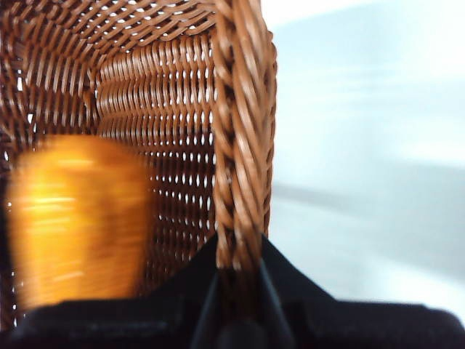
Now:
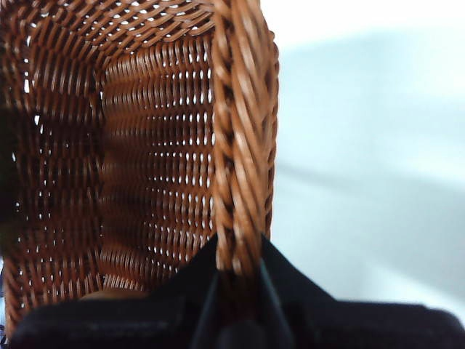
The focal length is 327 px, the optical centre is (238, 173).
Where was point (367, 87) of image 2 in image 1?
[282, 101]
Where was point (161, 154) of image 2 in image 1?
moved
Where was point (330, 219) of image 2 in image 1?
hidden
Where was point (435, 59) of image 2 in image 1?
[333, 69]
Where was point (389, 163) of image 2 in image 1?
[304, 167]
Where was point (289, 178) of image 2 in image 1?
hidden
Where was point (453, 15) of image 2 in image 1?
[344, 27]
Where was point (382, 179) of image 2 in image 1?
[301, 182]
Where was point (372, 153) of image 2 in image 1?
[291, 159]
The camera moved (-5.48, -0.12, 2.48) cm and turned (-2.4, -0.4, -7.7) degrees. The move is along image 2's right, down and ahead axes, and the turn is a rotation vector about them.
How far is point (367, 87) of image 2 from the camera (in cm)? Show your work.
Match in image 1: (282, 101)
Lens distortion: small
Corrected for the turn = (282, 101) rotated by (2.4, 0.4, 7.7) degrees = (295, 93)
Disparity in x = 295 - 367 = -72 px
Pixels from centre = 295 - 238 = 57 px
Depth = (focal length × move right - pixels from centre × move ahead) / disparity = (327 × (-5.48) - 57 × 2.48) / (-72) = (-1791.96 - 141.36) / (-72) = -1933.32 / (-72) = 26.9 cm
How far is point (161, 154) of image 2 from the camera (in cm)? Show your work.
Match in image 1: it moved, so can't triangulate
Depth by eye ≈ 21.4 cm
